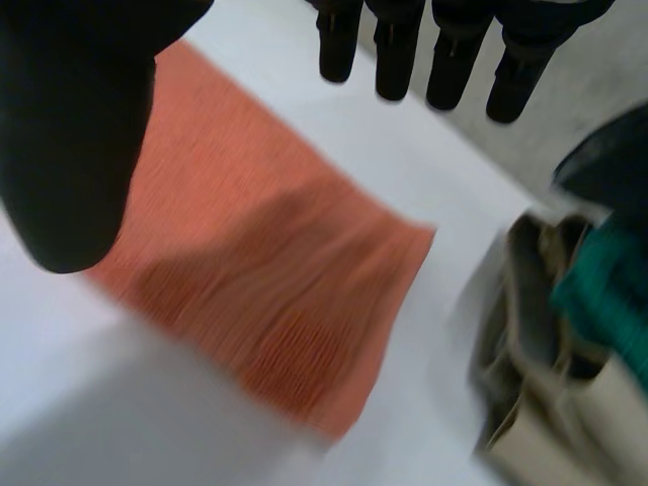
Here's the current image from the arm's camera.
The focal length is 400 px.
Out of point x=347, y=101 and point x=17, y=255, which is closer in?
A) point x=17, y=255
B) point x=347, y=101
A
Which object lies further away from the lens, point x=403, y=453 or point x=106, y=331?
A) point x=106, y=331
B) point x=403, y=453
B
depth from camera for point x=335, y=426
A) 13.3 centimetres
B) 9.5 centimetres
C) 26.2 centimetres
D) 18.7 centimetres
D
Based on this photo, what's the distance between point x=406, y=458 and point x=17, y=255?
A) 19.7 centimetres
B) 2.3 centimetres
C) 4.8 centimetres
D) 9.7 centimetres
A
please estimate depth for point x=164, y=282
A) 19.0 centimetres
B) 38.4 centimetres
A
